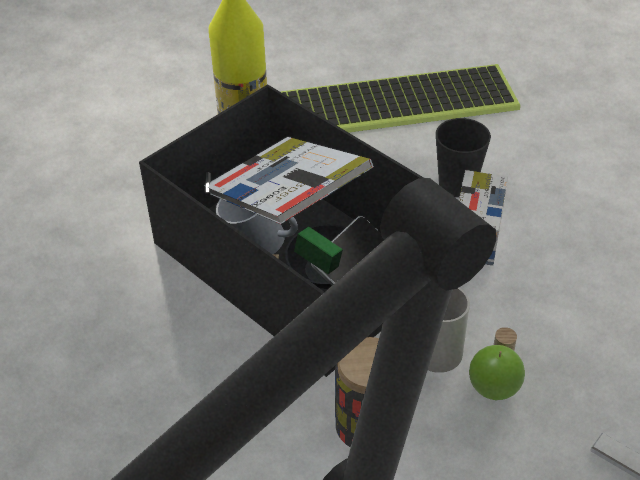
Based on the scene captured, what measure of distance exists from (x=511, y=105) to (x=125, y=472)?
47.34 inches

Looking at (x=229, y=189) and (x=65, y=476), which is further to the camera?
(x=229, y=189)

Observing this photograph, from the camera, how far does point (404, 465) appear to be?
128.5cm

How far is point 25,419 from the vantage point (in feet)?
4.411

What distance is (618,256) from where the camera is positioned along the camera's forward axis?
1542 mm

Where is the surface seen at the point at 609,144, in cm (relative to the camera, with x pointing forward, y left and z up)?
(173.2, -50.4, 16.6)

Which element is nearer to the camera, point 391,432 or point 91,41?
point 391,432

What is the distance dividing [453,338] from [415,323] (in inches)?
19.91

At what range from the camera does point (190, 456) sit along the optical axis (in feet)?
2.535

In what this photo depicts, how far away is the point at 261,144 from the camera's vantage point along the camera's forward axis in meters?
1.645

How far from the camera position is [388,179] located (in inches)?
58.23

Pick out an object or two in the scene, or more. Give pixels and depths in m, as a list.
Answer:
- book [288,178]: 1.399 m
- cup [459,161]: 1.573 m

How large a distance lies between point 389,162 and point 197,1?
0.813 meters

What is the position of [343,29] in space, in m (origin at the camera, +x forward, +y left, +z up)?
(1.995, -0.047, 0.422)

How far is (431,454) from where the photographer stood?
1296 mm

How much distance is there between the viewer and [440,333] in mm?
1329

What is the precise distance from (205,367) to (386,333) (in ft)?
1.899

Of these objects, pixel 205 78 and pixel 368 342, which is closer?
pixel 368 342
